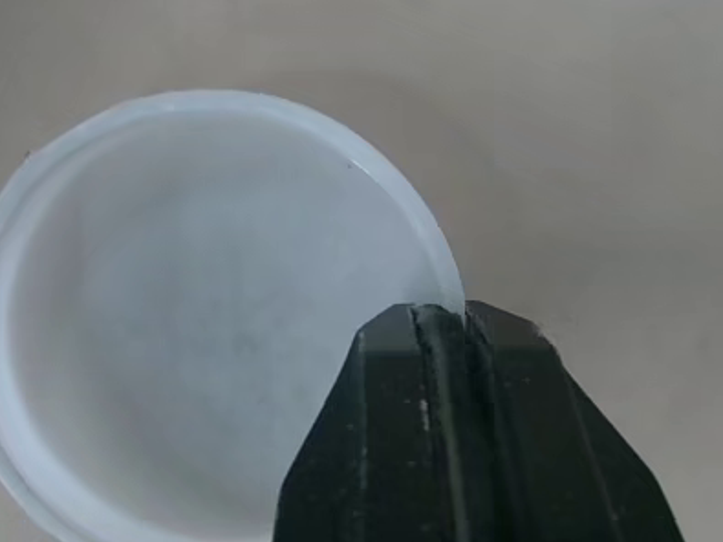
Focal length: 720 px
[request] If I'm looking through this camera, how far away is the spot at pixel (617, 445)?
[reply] Roughly 2.5 inches from the viewpoint.
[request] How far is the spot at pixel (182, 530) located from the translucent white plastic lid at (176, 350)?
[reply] 1.0 inches
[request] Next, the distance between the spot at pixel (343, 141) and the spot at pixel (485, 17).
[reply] I'd say 1.5 inches.
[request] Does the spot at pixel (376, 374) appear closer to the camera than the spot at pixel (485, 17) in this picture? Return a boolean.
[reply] true
